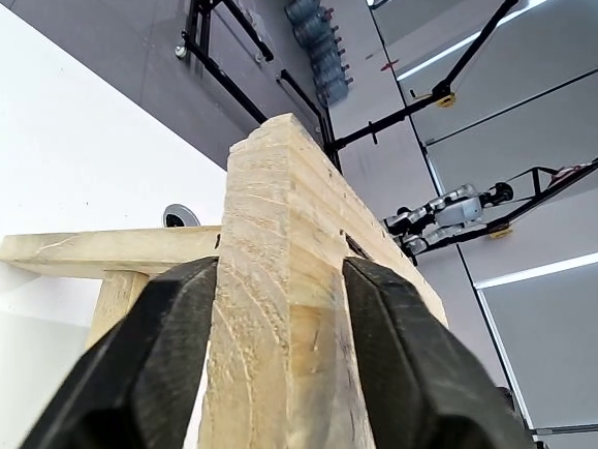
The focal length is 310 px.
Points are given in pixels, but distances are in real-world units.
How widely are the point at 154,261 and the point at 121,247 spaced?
1.39 inches

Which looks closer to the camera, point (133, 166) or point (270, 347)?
point (270, 347)

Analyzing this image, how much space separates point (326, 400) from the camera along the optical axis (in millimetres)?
84

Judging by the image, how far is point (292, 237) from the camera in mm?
91

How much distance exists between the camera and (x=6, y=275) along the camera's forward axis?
0.210 metres

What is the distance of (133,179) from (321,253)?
11.75 inches

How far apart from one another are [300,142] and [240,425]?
3.56 inches

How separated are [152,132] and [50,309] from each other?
232 mm

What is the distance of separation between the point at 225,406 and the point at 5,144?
288 mm

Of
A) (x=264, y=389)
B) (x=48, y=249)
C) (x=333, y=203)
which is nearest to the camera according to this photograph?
(x=264, y=389)

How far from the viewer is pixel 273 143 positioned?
109mm

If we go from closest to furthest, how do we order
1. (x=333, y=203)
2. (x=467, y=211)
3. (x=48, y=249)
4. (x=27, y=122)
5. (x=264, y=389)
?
(x=264, y=389)
(x=333, y=203)
(x=48, y=249)
(x=27, y=122)
(x=467, y=211)

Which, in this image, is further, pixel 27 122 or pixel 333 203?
pixel 27 122

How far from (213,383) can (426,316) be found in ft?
0.179

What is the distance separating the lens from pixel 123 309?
5.64 inches

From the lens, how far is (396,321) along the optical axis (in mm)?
67

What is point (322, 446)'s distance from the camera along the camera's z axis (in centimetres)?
8.8

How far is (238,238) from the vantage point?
0.095 m

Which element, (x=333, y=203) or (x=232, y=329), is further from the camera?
(x=333, y=203)

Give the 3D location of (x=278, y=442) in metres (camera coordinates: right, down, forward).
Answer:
(-0.005, 0.056, 0.079)

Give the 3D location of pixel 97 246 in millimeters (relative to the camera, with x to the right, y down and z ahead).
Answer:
(-109, 12, 166)

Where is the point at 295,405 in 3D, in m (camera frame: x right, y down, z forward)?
(-0.001, 0.042, 0.072)

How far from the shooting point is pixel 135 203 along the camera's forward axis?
1.060 feet
